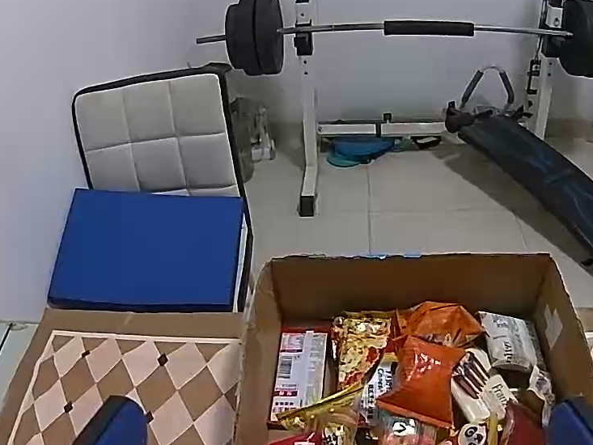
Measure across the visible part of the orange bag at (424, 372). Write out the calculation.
Physical size ≈ 8.0 cm
Edges: (414, 418), (432, 343)
Size in the image = √((432 − 414)² + (418 − 343)²) = 77 px
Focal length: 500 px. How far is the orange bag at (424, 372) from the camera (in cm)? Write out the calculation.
Distance = focal length × physical size ÷ size in the image = 500 × 8.0 ÷ 77 = 51.9 cm
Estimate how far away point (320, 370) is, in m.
0.564
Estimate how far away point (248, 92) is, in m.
2.219
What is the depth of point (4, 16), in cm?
73.5
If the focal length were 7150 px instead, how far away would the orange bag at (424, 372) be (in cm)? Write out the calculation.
Distance = focal length × physical size ÷ size in the image = 7150 × 8.0 ÷ 77 = 742.9 cm
